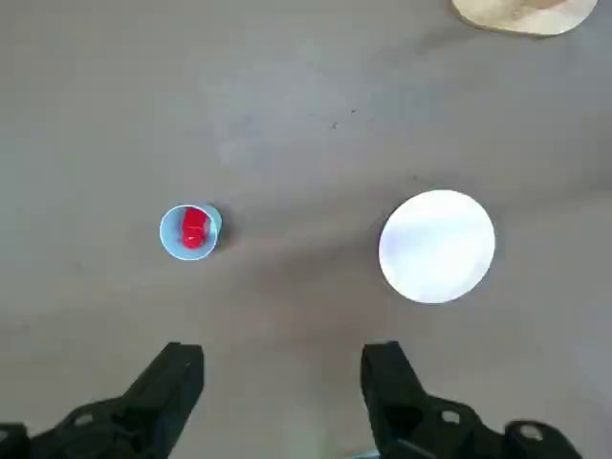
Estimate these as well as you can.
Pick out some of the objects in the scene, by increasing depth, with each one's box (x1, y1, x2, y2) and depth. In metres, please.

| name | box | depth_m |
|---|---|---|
| light blue cup | [160, 205, 222, 261] | 0.512 |
| red object | [182, 208, 207, 250] | 0.527 |
| white round lid | [379, 190, 495, 304] | 0.590 |

